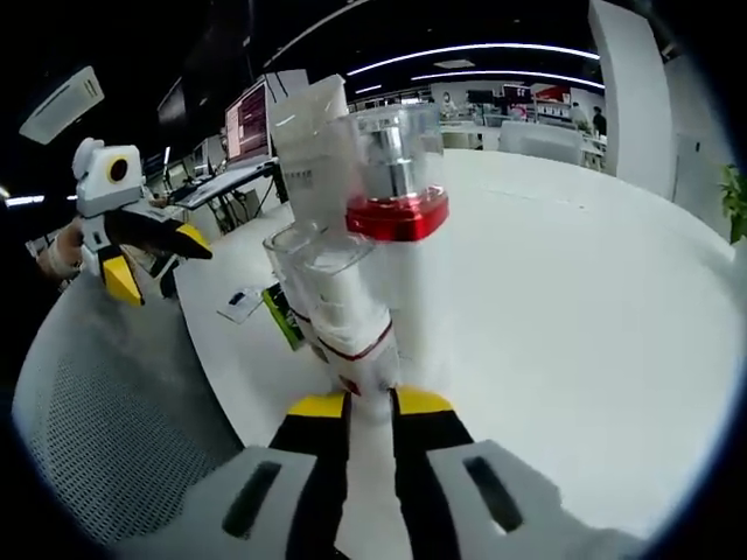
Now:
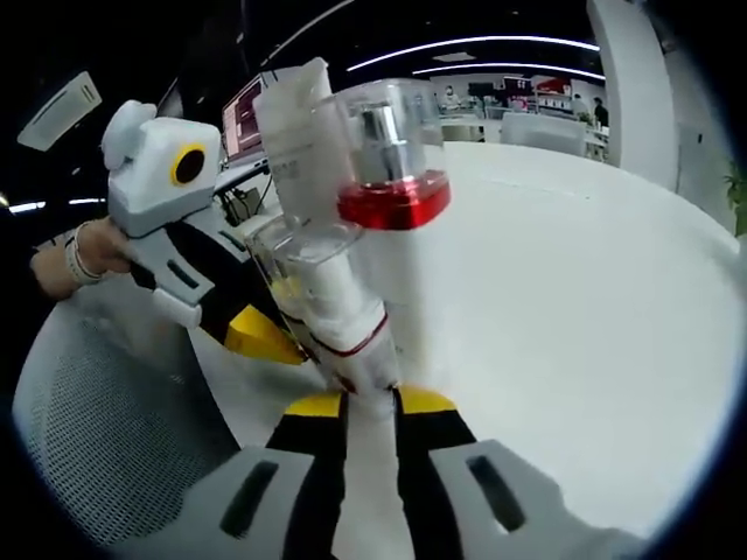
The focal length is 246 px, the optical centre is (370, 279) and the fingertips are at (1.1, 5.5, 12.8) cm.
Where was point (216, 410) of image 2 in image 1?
[218, 407]
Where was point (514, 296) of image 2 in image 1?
[510, 301]
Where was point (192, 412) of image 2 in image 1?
[193, 409]
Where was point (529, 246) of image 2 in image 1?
[525, 254]
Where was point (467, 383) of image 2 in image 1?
[465, 381]
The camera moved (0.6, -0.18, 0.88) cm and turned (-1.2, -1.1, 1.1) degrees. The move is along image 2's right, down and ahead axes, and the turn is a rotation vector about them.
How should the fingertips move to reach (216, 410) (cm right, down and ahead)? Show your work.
In image 1: (218, 407)
Lens distortion: too large to triangulate
Depth ≈ 16.3 cm
Right of the camera ≈ -13.6 cm
Down from the camera ≈ 11.6 cm
Offset = (right, down, depth) - fingertips = (-13.6, 11.6, 16.3) - (1.1, 5.5, 12.8) = (-14.7, 6.1, 3.5) cm
Is that point where the fingertips would close? no
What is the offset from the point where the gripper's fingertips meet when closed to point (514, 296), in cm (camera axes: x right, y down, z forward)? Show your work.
In image 1: (510, 301)
Lens distortion: too large to triangulate
Depth ≈ 19.3 cm
Right of the camera ≈ 12.8 cm
Down from the camera ≈ 1.6 cm
Offset = (right, down, depth) - fingertips = (12.8, 1.6, 19.3) - (1.1, 5.5, 12.8) = (11.7, -3.9, 6.5) cm
Is that point where the fingertips would close? no
